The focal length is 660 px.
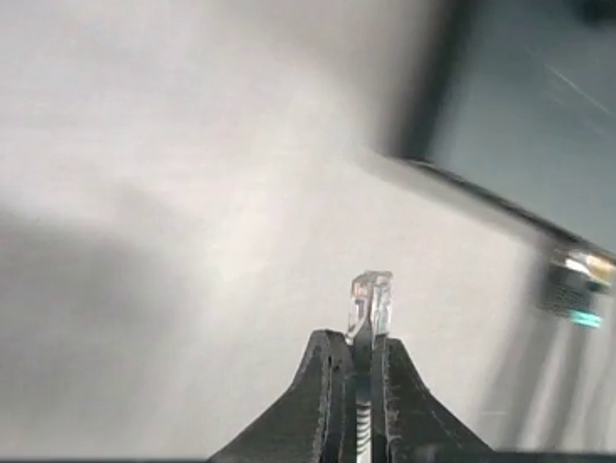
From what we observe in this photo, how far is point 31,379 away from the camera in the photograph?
0.195 m

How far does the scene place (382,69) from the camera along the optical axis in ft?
0.801

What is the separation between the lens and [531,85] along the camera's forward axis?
0.823 feet

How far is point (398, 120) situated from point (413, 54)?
0.025 metres

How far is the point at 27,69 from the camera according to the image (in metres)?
0.185

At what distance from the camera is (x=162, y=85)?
0.204m

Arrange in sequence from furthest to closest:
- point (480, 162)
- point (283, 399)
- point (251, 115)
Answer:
1. point (480, 162)
2. point (251, 115)
3. point (283, 399)

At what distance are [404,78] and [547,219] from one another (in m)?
0.086

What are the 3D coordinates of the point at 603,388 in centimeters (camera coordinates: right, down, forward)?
(16.5, 8.8, 35.1)

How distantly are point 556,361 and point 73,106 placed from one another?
253 millimetres

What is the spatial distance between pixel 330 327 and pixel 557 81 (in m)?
0.133

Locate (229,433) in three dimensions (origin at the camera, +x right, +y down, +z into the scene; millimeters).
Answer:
(-27, 70, 231)

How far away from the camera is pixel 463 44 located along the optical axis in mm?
232

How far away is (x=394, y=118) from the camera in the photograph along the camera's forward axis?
0.250 m

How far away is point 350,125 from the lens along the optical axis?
0.788 feet

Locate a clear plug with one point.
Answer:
[371, 303]

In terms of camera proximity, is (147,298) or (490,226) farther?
(490,226)

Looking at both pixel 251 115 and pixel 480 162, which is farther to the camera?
pixel 480 162
